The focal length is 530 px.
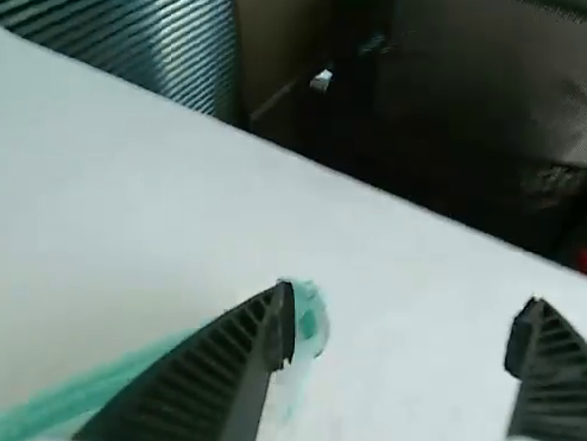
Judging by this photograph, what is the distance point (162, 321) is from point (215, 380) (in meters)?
0.339

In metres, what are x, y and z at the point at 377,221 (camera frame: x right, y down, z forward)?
(0.082, 0.001, 0.521)

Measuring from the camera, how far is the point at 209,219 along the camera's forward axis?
0.492 meters

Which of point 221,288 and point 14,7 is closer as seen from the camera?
point 221,288

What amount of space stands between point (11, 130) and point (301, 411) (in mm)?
381

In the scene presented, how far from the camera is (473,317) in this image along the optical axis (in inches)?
18.41

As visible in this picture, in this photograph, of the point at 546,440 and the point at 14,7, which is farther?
the point at 14,7

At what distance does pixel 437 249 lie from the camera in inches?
20.11

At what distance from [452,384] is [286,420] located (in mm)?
137

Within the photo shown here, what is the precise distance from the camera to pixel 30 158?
1.670ft

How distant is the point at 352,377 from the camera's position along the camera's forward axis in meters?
0.416

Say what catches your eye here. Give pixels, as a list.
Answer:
- black mesh chair [493,106]

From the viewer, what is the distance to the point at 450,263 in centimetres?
50.2

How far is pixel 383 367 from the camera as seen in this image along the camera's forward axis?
0.425m

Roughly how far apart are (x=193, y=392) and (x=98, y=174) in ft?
1.480

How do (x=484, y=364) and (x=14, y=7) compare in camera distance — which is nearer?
(x=484, y=364)

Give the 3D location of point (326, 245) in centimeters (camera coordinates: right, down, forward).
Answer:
(3.0, 2.3, 49.3)

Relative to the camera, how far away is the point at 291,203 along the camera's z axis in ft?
1.703
